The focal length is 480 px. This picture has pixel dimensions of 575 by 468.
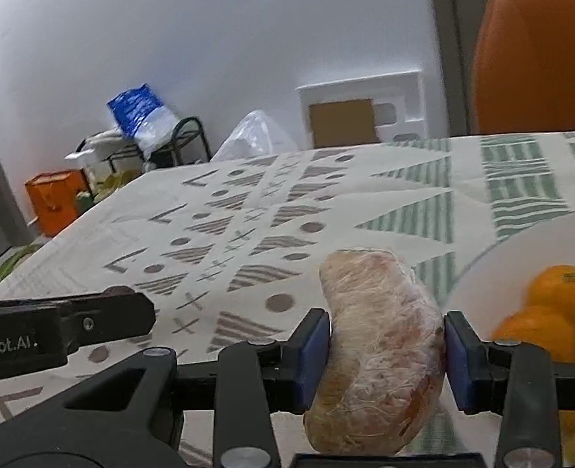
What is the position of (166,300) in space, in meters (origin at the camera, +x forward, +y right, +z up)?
(0.338, -0.088, -0.047)

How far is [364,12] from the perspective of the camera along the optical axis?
1543 millimetres

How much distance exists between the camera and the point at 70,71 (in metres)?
2.132

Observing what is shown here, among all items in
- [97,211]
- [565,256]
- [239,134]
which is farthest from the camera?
[239,134]

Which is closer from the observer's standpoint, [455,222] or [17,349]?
[17,349]

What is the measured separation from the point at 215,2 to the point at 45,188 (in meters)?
1.377

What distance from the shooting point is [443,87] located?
5.156ft

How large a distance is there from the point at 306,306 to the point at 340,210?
11.9cm

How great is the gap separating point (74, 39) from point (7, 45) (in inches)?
22.74

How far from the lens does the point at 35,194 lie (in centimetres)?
244.2

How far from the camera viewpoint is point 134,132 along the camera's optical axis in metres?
1.890

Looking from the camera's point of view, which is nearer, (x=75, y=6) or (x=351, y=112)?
(x=351, y=112)

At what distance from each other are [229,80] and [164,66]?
0.320 metres

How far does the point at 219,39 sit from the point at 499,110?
4.779 feet

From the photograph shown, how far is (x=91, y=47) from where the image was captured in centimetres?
202.4

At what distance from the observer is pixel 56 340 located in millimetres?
133

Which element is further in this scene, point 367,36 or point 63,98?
point 63,98

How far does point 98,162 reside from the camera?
2.117 metres

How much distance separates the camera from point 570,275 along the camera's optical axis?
20.0 centimetres

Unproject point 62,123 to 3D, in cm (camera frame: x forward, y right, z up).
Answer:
(231.3, -120.9, 54.4)

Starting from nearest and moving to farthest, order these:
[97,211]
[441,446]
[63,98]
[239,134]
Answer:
[441,446], [97,211], [239,134], [63,98]

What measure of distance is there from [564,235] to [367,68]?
153.2cm

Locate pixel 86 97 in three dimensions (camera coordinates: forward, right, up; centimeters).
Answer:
(217.6, -101.4, 63.6)
